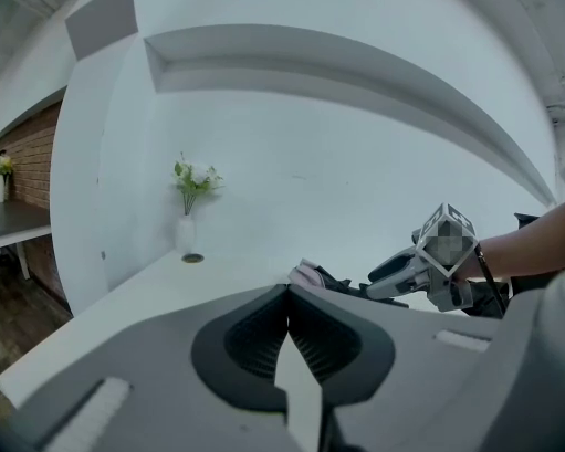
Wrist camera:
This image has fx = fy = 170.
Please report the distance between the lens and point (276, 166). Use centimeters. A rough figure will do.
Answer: approximately 52 cm
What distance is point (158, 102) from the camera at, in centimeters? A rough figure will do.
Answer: approximately 44 cm
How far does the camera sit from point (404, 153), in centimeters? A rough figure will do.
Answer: approximately 53 cm
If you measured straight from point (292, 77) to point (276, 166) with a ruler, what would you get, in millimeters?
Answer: approximately 335 mm
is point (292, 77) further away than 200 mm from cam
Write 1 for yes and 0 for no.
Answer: 1
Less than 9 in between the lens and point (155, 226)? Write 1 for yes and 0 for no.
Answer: 0
